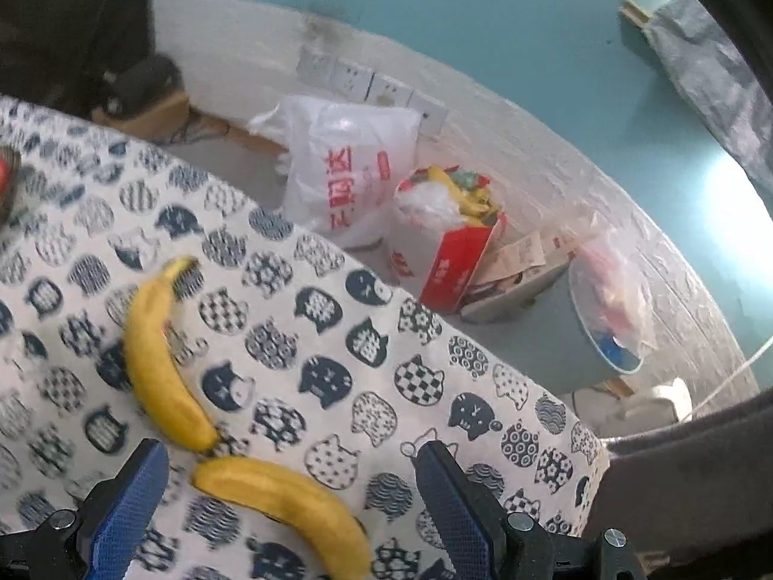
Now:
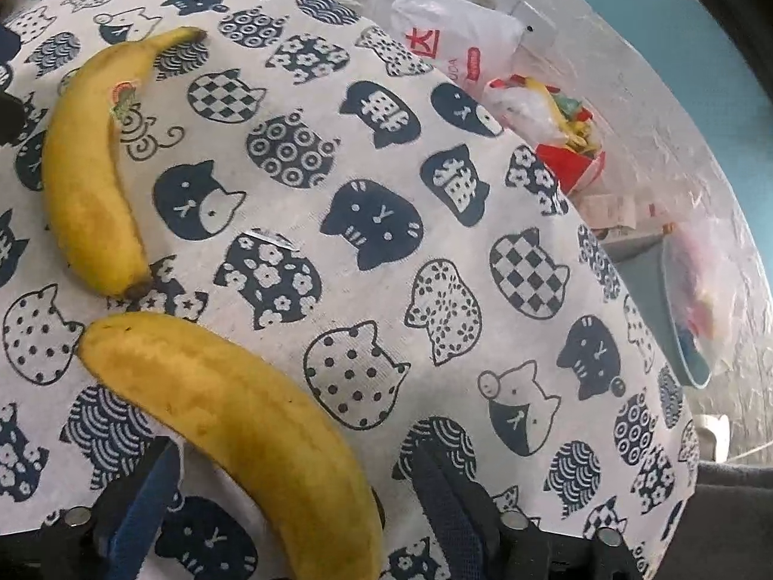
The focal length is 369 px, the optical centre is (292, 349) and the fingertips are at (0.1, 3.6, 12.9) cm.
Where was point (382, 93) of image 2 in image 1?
[316, 292]
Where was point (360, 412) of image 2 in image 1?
[339, 481]
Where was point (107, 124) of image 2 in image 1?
[168, 354]
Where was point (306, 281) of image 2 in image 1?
[297, 422]
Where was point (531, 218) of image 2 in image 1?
[415, 349]
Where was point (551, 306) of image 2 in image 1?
[436, 396]
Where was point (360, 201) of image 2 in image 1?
[315, 370]
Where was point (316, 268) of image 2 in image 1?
[300, 413]
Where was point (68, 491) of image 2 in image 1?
[195, 557]
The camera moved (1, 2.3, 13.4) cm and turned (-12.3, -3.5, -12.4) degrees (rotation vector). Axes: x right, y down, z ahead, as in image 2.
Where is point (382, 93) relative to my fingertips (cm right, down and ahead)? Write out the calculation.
In image 1: (316, 292)
Lens distortion: too large to triangulate
Depth ≈ 14.1 cm
Right of the camera ≈ 4.3 cm
Down from the camera ≈ -12.2 cm
Offset = (right, down, depth) - fingertips = (4.3, -12.2, 14.1) - (0.1, 3.6, 12.9) = (4.2, -15.8, 1.2) cm
Would the fingertips close on that exact spot? no
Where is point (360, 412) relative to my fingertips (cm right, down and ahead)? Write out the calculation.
In image 1: (339, 481)
Lens distortion: too large to triangulate
Depth ≈ 13.6 cm
Right of the camera = (x - centre x) · depth / focal length = (360 - 292) · 13.6 / 369 = 2.5 cm
Down from the camera = (y - centre y) · depth / focal length = (412 - 349) · 13.6 / 369 = 2.3 cm
Offset = (right, down, depth) - fingertips = (2.5, 2.3, 13.6) - (0.1, 3.6, 12.9) = (2.4, -1.3, 0.7) cm
Would the fingertips close on that exact spot? maybe
